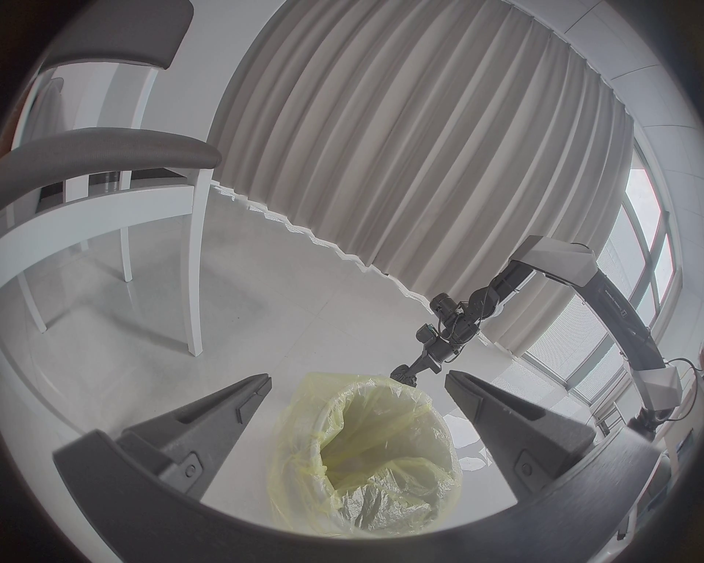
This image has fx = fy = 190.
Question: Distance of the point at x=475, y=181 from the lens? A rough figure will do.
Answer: about 38 inches

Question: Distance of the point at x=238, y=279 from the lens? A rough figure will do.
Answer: about 26 inches

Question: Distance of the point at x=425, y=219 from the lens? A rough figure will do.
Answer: about 46 inches

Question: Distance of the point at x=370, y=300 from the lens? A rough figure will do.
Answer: about 39 inches

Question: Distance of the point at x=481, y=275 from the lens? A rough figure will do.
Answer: about 45 inches

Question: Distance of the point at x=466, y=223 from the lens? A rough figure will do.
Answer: about 43 inches

